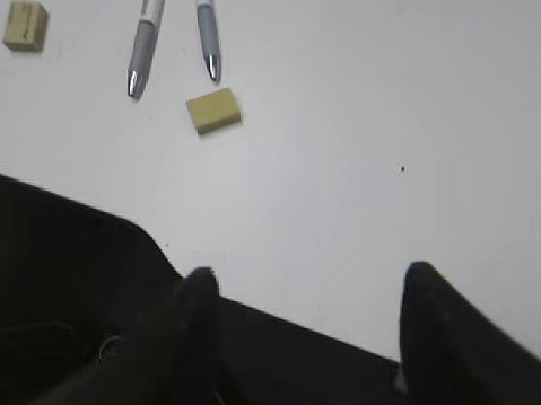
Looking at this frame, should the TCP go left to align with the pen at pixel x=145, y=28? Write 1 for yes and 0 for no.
1
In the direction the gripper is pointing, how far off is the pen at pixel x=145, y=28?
0.280 meters
